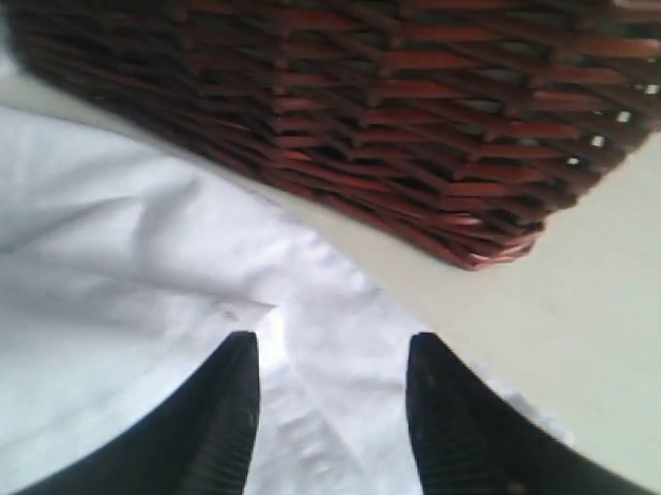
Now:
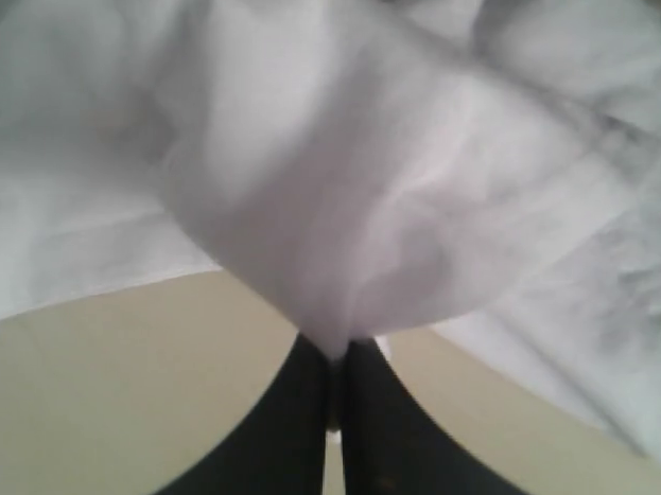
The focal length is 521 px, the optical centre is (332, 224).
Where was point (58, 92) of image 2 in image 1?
out of view
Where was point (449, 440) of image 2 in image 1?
on the gripper
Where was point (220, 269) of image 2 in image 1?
out of view
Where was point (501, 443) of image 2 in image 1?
out of view
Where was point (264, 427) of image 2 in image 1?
on the gripper
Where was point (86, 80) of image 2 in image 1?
out of view
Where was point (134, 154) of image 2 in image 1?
out of view
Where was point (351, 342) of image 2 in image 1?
on the gripper
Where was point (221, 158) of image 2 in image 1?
out of view
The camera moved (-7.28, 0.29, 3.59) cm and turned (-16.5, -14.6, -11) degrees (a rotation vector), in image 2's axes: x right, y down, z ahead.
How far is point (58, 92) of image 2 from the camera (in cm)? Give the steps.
Same point in image 1: out of view, so can't triangulate
Depth by eye ~ 21.4 cm
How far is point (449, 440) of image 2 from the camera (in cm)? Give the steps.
Same point in image 1: it moves with the camera, so can't triangulate
Depth by eye ~ 7.5 cm
